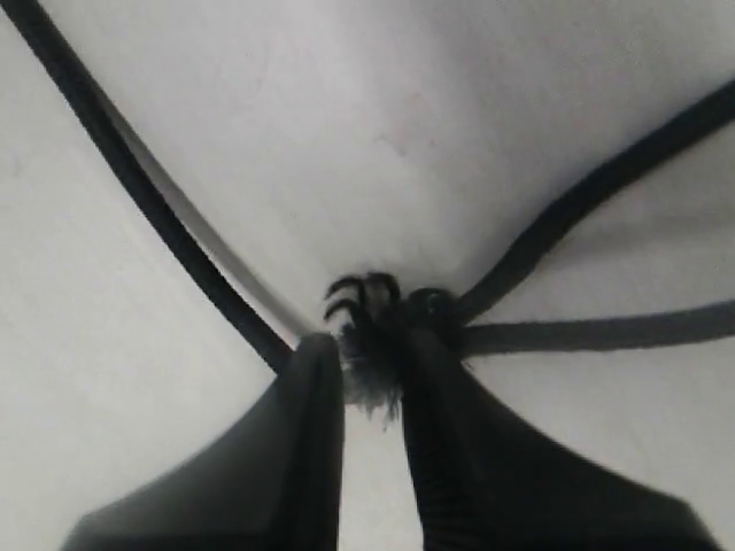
Could you estimate how far the point at (298, 237) is from the camera? Answer in inches. Round it. Number only.
6
Could you estimate how far the point at (291, 99) is from the camera? Answer in inches. Round it. Number only.
5
Could you estimate how far the point at (156, 351) is from the camera? Answer in inches. Round it. Number only.
7
Could you estimate how far the point at (461, 200) is from the camera? Answer in inches. Round it. Number only.
5
Could you estimate how far the point at (476, 164) is from the camera? Answer in inches. Round it. Number only.
5
Could you estimate how far the point at (637, 357) is from the camera? Answer in inches. Round it. Number only.
6
does the point at (60, 293) exceed 11 in in distance from the camera
No
